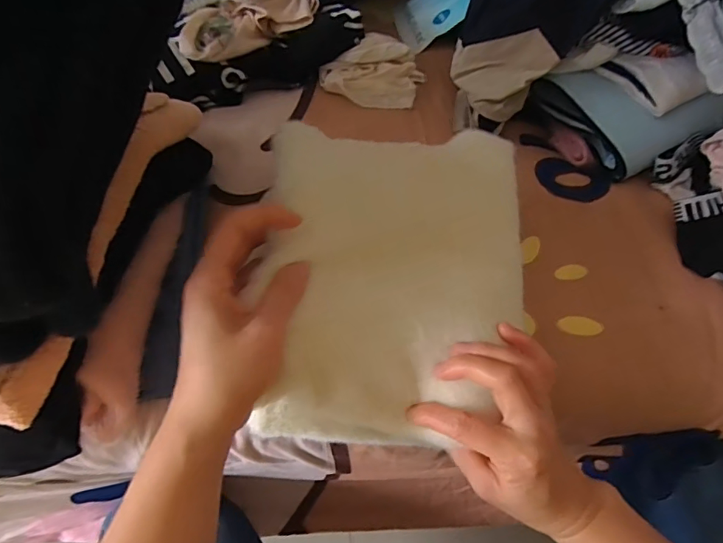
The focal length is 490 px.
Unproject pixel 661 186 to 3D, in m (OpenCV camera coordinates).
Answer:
(0.324, -0.092, 0.526)

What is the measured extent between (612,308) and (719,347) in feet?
0.314

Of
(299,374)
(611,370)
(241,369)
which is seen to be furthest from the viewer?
(611,370)

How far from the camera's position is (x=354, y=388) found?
0.338 m

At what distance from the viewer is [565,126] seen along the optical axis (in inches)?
22.26

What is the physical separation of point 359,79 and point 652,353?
433mm

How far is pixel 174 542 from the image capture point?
261 millimetres

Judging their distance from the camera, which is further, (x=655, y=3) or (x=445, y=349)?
(x=655, y=3)

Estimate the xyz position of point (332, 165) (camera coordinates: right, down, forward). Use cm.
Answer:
(-2.3, -8.3, 38.2)

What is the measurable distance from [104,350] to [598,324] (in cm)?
40.0

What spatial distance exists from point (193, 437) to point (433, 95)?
50.8 cm

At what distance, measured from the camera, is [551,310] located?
17.96 inches

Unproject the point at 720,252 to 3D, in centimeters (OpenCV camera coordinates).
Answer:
(33.8, -1.8, 45.8)

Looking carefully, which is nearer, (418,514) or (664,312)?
(664,312)

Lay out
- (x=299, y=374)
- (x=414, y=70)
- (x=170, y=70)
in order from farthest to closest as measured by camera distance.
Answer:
(x=414, y=70) → (x=170, y=70) → (x=299, y=374)

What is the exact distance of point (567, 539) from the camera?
13.18 inches

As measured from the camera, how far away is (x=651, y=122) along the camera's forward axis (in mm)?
516

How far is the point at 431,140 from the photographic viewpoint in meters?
0.563

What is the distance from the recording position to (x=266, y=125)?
55.7 centimetres

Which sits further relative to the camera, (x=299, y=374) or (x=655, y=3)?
(x=655, y=3)

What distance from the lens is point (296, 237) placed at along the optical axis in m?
0.343

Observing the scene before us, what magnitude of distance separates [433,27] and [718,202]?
423mm

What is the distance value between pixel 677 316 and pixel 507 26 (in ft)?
1.148
